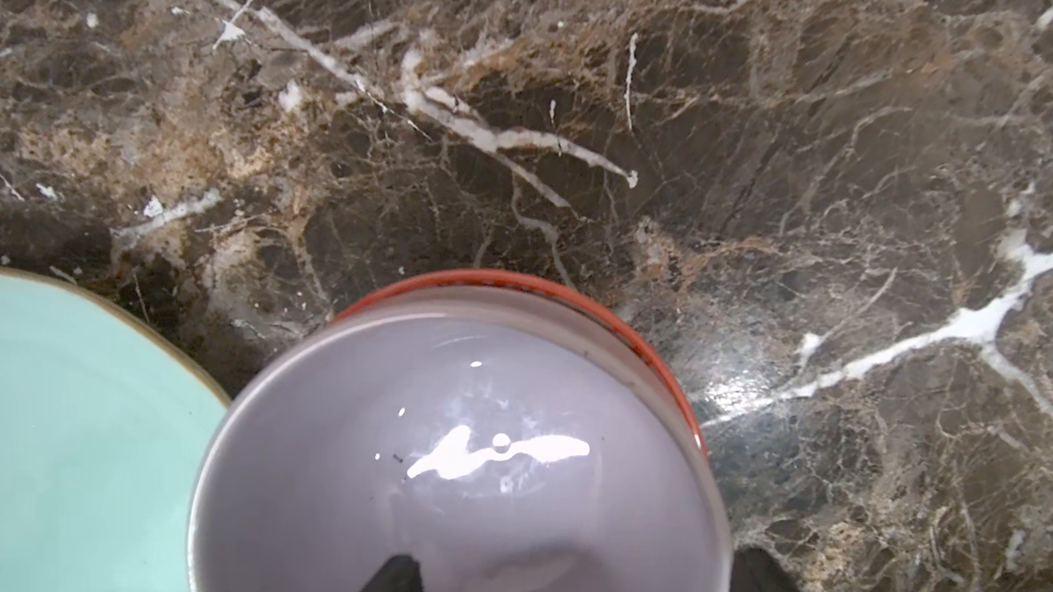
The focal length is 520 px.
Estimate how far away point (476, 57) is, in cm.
16.9
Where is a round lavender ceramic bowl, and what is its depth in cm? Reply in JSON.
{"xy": [567, 533], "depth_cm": 15.1}
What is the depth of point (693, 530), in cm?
11.7
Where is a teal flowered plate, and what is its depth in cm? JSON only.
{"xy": [25, 420], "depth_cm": 19.1}
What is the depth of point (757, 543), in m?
0.194
